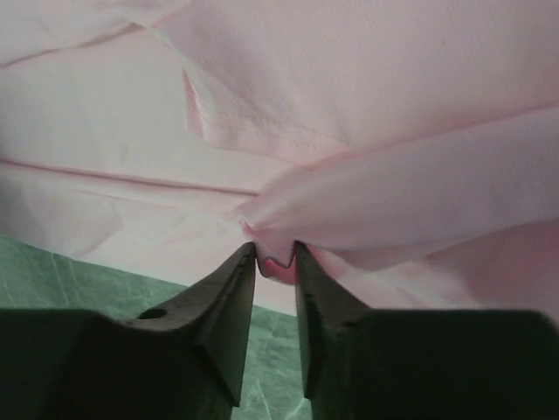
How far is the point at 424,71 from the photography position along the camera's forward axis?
122 mm

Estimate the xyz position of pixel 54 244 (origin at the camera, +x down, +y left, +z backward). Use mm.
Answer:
(34, 219, -322)

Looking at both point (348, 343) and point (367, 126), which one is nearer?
point (348, 343)

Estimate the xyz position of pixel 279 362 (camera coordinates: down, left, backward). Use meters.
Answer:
(0.114, 0.005, -0.253)

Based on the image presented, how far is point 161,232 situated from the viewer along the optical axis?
24.2 cm

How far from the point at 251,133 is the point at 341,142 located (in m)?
0.042

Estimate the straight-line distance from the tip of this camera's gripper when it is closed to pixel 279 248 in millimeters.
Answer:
12

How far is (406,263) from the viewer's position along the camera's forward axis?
155 millimetres

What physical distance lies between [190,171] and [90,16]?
0.094 meters

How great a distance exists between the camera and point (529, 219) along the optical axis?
12.4 cm

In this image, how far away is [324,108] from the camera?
145mm

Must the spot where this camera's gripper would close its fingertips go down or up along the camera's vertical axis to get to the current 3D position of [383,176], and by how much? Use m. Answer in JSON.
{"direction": "up", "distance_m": 0.031}

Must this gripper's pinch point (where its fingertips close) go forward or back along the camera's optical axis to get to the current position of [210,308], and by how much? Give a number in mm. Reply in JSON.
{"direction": "back", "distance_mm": 70}

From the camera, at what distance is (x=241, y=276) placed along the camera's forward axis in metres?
0.105

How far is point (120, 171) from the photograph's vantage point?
230mm

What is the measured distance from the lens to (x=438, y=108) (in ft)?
0.412

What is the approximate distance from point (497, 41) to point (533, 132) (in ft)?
0.105

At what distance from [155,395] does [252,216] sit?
0.403ft

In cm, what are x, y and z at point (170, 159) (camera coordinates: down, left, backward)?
(-2.9, 6.9, -20.3)

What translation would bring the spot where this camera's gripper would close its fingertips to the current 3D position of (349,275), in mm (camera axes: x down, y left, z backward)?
(14, -36, -18)

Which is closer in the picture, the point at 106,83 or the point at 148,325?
the point at 148,325

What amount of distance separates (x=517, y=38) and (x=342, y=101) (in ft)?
0.199

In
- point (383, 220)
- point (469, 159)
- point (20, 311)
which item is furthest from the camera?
point (383, 220)

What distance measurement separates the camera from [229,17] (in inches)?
5.67

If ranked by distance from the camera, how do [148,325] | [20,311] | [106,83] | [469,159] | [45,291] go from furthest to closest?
[45,291]
[106,83]
[469,159]
[148,325]
[20,311]

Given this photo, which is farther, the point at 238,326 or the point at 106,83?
the point at 106,83

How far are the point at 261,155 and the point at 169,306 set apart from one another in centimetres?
10.4
